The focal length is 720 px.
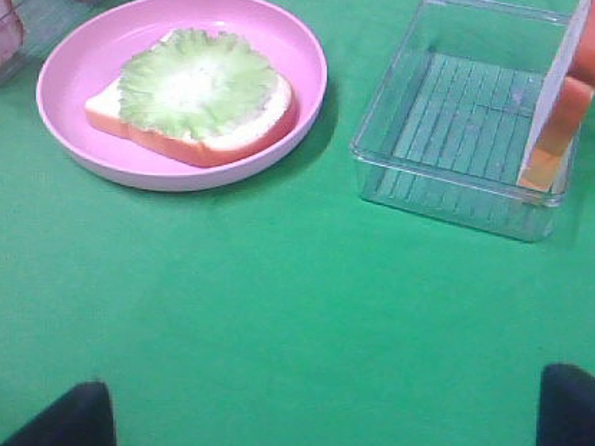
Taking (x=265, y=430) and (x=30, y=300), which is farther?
(x=30, y=300)

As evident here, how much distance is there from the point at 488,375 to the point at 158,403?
0.179 m

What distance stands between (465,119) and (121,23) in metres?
0.277

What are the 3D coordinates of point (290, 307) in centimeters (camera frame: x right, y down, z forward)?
(-0.4, 5.0, 42.0)

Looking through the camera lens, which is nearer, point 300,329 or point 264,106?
point 300,329

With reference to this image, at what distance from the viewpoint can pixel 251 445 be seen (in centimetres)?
36.6

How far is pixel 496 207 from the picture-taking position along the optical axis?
17.31 inches

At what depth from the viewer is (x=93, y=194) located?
1.584 feet

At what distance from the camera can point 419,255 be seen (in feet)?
1.453

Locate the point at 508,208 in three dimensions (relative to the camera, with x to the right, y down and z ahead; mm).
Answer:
(129, -9, 437)

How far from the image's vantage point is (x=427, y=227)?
1.503ft

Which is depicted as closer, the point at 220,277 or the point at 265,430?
the point at 265,430

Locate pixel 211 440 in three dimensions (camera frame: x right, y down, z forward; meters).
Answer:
(-0.044, 0.112, 0.369)

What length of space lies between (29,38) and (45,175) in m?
0.156

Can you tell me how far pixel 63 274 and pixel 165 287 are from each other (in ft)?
0.209

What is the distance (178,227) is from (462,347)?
0.632 ft

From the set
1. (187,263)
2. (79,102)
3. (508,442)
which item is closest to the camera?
(508,442)

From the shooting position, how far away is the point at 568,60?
0.407 metres

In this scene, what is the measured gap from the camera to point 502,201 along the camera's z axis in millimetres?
434

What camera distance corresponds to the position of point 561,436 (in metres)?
0.108

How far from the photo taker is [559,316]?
411 millimetres

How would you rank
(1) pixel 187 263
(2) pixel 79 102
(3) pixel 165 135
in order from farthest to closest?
1. (2) pixel 79 102
2. (3) pixel 165 135
3. (1) pixel 187 263

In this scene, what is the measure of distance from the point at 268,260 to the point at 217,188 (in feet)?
0.236
